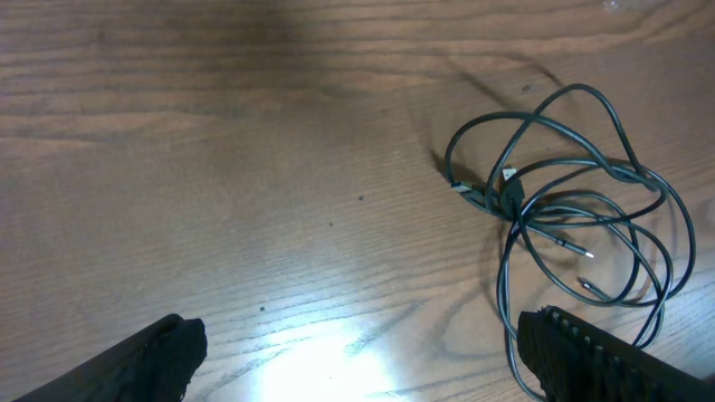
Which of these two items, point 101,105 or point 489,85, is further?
point 489,85

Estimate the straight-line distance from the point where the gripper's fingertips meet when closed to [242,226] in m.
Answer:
0.200

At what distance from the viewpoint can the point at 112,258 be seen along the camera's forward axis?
25.3 centimetres

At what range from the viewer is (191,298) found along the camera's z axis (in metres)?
0.265

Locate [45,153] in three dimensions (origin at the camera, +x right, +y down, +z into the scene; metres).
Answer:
(-0.214, -0.032, 0.244)

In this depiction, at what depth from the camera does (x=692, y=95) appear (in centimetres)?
39.1

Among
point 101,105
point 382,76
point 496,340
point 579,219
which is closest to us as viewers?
point 101,105

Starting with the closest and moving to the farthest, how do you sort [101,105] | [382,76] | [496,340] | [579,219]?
[101,105], [382,76], [496,340], [579,219]

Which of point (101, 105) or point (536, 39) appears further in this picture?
point (536, 39)

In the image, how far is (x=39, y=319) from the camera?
0.241 metres

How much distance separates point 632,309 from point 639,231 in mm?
85

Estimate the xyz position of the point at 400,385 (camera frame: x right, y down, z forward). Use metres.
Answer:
(0.034, 0.155, 0.303)

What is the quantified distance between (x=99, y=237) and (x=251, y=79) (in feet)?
0.515

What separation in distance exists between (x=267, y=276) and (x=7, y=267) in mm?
168

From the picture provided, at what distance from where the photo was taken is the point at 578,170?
35.3 cm

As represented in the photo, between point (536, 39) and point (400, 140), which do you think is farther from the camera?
point (536, 39)

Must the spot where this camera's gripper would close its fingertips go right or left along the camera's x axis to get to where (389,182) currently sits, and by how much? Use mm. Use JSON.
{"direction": "right", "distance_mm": 25}

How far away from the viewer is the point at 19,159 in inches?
9.48

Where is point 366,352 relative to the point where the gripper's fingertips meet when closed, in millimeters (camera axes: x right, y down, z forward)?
(7, 90, 201)

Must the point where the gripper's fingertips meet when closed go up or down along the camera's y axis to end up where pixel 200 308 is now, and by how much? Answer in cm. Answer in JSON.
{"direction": "down", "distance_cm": 4.6}

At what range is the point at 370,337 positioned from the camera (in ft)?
0.976

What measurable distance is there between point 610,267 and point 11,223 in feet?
1.640

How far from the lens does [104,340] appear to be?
25.0 centimetres

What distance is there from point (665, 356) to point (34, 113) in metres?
0.598

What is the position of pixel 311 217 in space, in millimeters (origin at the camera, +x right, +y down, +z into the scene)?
(-39, 13, 288)

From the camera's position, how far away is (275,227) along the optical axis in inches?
11.05

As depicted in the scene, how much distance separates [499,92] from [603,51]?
13.2 cm
